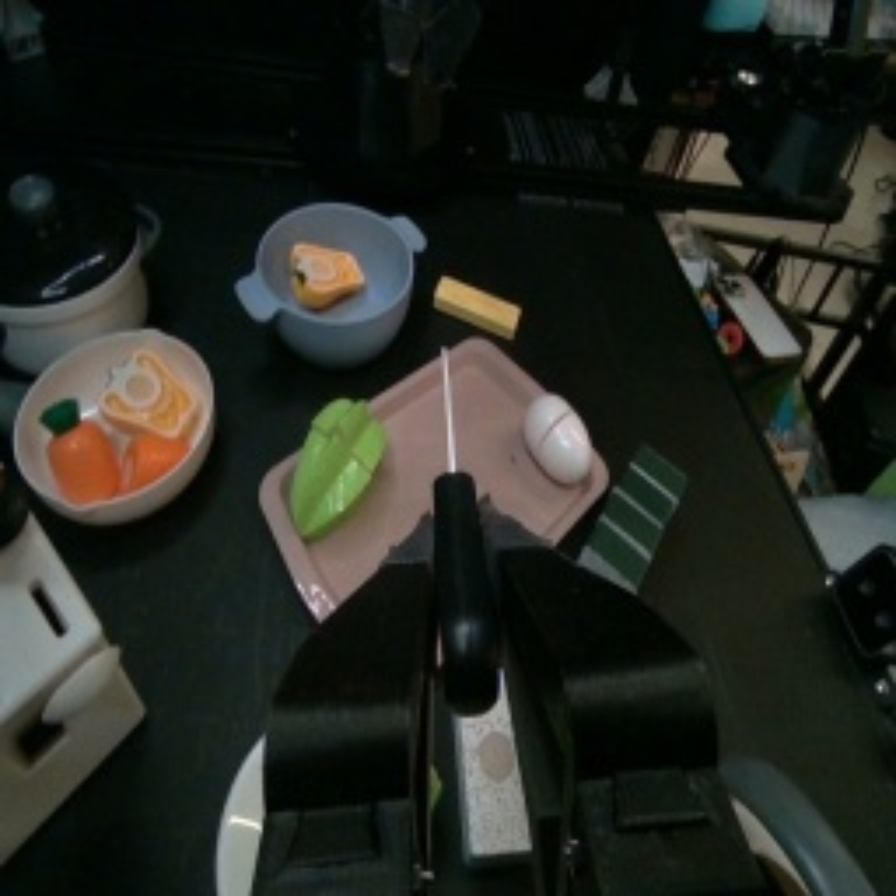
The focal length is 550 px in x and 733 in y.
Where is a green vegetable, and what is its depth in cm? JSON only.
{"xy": [344, 449], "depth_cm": 34.6}
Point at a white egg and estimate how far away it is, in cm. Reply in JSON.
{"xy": [558, 439], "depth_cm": 38.0}
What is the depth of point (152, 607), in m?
0.318
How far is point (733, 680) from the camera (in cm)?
34.6
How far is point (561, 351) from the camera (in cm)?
48.6
